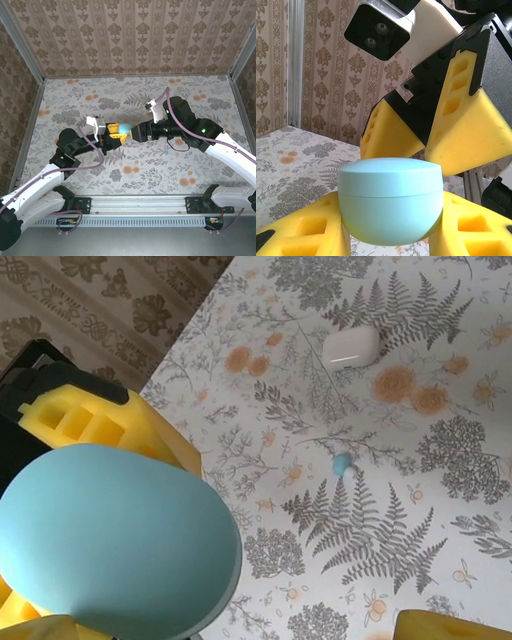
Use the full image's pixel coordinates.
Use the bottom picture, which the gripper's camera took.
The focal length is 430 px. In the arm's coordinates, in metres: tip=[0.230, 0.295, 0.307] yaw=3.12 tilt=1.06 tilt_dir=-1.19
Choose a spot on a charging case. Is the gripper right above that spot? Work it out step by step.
Charging case: at (118, 541)
Spot straight below the gripper: (236, 632)
Gap right in the picture ≈ -0.013 m
Gap up in the picture ≈ 0.018 m
Picture right, in the arm's axes = (cos(yaw), sin(yaw)) = (cos(3.12), sin(3.12)) = (-1.000, 0.022)
Picture up, in the arm's axes = (-sin(yaw), cos(yaw)) = (-0.022, -1.000)
Move = gap right * picture right + gap up * picture up = -0.013 * (-1.000, 0.022) + 0.018 * (-0.022, -1.000) = (0.013, -0.018) m
Goal = tip + move = (0.230, 0.295) + (0.013, -0.018) = (0.243, 0.277) m
Distance to move = sqrt(0.013^2 + (-0.018)^2) = 0.022 m
Lined up (within 0.02 m)? 0.022 >= 0.02, so no
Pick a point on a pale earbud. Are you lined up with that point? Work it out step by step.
Pale earbud: at (352, 347)
Spot straight below the gripper: (236, 632)
Gap right in the picture ≈ -0.028 m (measured in the arm's xy plane; from this camera angle, the point appears right of the landing spot)
Gap up in the picture ≈ 0.302 m
Picture right, in the arm's axes = (cos(yaw), sin(yaw)) = (cos(3.12), sin(3.12)) = (-1.000, 0.022)
Picture up, in the arm's axes = (-sin(yaw), cos(yaw)) = (-0.022, -1.000)
Move = gap right * picture right + gap up * picture up = -0.028 * (-1.000, 0.022) + 0.302 * (-0.022, -1.000) = (0.021, -0.303) m
Goal = tip + move = (0.230, 0.295) + (0.021, -0.303) = (0.251, -0.008) m
Distance to move = sqrt(0.021^2 + (-0.303)^2) = 0.304 m
Lined up (within 0.02 m)? 0.304 >= 0.02, so no
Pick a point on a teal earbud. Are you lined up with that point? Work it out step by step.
Teal earbud: at (342, 464)
Spot straight below the gripper: (236, 632)
Gap right in the picture ≈ -0.063 m (measured in the arm's xy plane; from this camera angle, the point appears right of the landing spot)
Gap up in the picture ≈ 0.183 m
Picture right, in the arm's axes = (cos(yaw), sin(yaw)) = (cos(3.12), sin(3.12)) = (-1.000, 0.022)
Picture up, in the arm's axes = (-sin(yaw), cos(yaw)) = (-0.022, -1.000)
Move = gap right * picture right + gap up * picture up = -0.063 * (-1.000, 0.022) + 0.183 * (-0.022, -1.000) = (0.059, -0.184) m
Goal = tip + move = (0.230, 0.295) + (0.059, -0.184) = (0.289, 0.111) m
Distance to move = sqrt(0.059^2 + (-0.184)^2) = 0.193 m
Lined up (within 0.02 m)? 0.193 >= 0.02, so no
